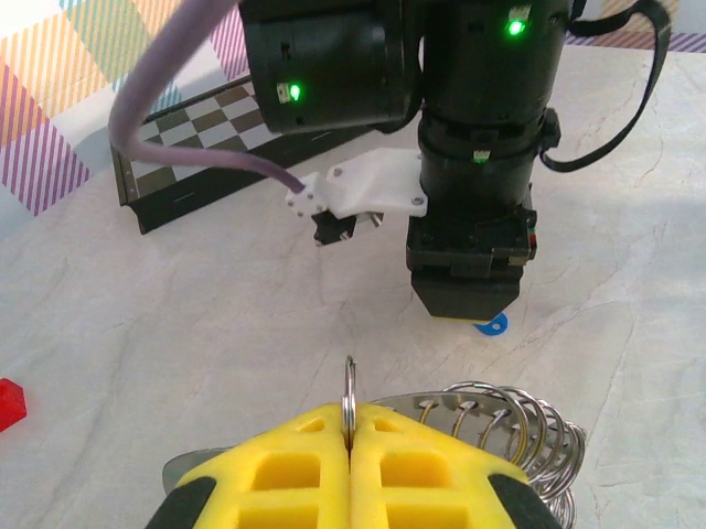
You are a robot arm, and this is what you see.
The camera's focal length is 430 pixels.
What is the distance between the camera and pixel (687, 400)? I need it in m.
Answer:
The camera is 0.249 metres from pixel (687, 400).
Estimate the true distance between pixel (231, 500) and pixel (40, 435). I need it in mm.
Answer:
The distance is about 346 millimetres.
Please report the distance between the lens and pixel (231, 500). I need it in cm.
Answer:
About 5.9 centimetres.
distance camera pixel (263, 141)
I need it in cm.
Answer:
About 45.8 centimetres from the camera.
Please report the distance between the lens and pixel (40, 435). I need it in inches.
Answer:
12.5 inches or so.
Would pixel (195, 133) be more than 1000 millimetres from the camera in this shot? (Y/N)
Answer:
N.
